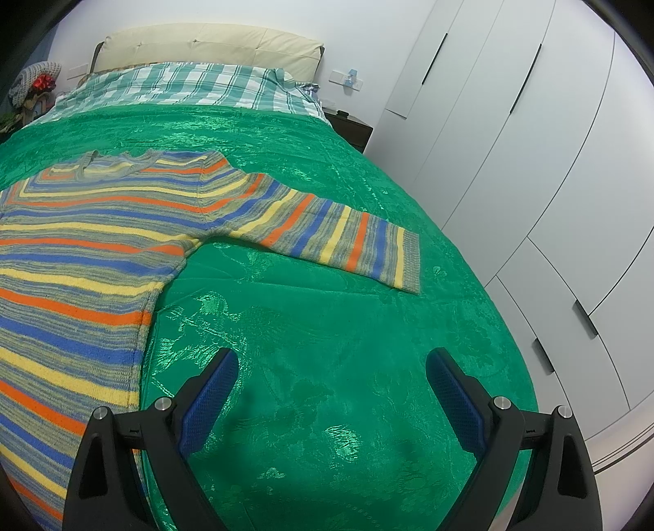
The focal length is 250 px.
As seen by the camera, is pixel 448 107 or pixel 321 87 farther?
pixel 321 87

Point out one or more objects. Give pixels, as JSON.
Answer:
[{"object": "cream headboard", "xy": [213, 45]}]

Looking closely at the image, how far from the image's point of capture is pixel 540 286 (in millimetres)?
689

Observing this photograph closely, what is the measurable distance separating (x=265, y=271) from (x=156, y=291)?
10.0cm

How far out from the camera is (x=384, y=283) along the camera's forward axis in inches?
10.28

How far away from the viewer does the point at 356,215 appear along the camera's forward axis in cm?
32.7

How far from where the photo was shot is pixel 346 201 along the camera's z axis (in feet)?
1.150

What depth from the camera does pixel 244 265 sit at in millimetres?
220

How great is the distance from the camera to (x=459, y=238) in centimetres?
106.5

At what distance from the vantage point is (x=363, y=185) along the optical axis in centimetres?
40.3

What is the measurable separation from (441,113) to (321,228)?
137.9 cm

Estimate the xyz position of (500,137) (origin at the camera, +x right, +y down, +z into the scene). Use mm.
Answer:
(764, -645, 800)

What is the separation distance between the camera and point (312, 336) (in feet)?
0.618

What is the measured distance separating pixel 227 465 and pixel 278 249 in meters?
0.196

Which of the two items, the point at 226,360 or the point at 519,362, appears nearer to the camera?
the point at 226,360

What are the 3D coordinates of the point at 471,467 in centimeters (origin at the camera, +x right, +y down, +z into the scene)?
(11.6, 15.3, 14.0)

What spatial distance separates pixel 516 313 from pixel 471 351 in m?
0.802

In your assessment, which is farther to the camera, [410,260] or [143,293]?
[410,260]
